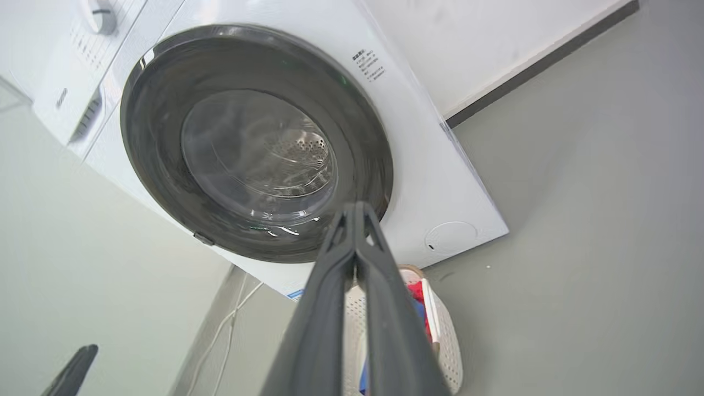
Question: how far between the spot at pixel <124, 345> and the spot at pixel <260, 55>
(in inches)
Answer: About 50.8 inches.

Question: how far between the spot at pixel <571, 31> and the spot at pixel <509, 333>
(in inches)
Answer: About 37.4 inches.

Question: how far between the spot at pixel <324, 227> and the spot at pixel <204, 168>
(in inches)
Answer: About 11.1 inches.

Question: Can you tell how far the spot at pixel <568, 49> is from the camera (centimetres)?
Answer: About 86.8 centimetres.

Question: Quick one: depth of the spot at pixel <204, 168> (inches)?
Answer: About 22.5 inches.

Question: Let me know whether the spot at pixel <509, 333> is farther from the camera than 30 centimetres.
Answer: Yes.

